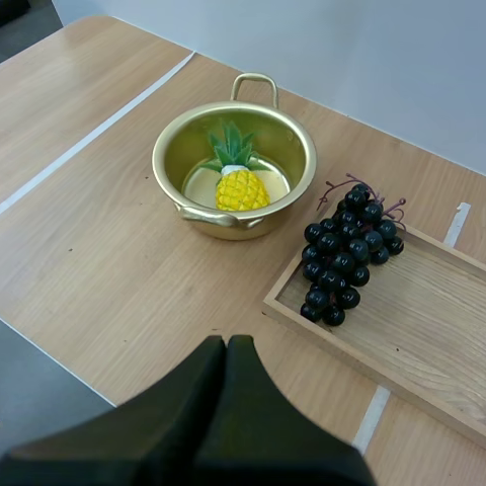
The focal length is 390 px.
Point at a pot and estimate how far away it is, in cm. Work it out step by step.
Position in the image: (285, 146)
Endpoints: (198, 106), (278, 224)
Apparent size = sqrt((278 - 198)**2 + (224 - 106)**2) = 143 px
True size ~ 16.0 cm
Distance = focal length * true size / apparent size = 390 * 16.0 / 143 = 43.6 cm
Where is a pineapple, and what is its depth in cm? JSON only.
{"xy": [242, 191], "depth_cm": 39.4}
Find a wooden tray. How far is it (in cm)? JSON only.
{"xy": [463, 339], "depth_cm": 36.9}
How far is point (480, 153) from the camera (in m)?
0.48
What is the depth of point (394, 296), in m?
0.39
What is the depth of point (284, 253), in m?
0.42
